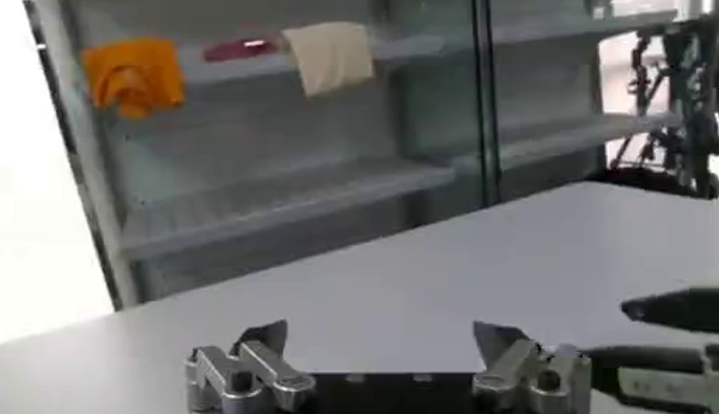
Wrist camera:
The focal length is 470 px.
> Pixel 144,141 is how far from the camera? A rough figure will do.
Close to 1.3 m.
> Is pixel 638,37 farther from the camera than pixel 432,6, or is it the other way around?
Pixel 638,37, it's more distant.
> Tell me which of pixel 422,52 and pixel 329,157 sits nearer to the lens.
Pixel 422,52 is closer to the camera.
